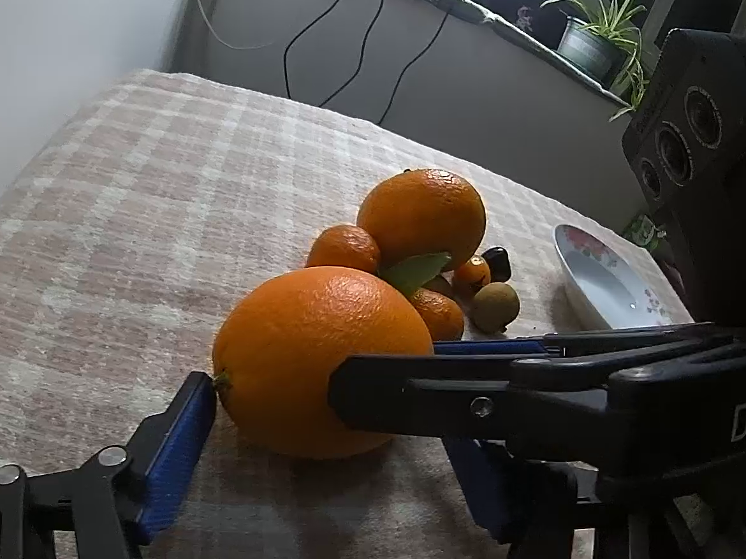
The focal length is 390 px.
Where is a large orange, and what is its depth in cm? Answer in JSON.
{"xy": [278, 347], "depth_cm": 10.0}
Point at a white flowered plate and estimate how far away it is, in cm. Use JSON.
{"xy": [607, 296], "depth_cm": 31.0}
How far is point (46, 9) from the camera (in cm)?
15.4
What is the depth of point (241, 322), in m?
0.108
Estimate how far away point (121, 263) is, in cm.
16.2
